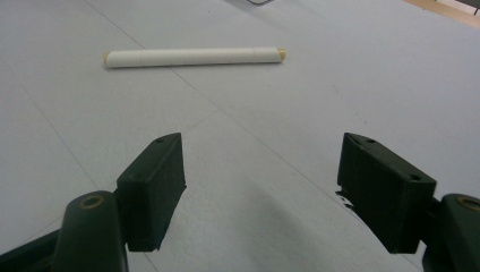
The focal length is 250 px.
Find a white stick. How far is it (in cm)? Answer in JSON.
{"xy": [193, 56], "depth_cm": 20.1}
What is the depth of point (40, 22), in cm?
22.8
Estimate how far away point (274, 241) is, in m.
0.129
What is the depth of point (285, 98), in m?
0.193
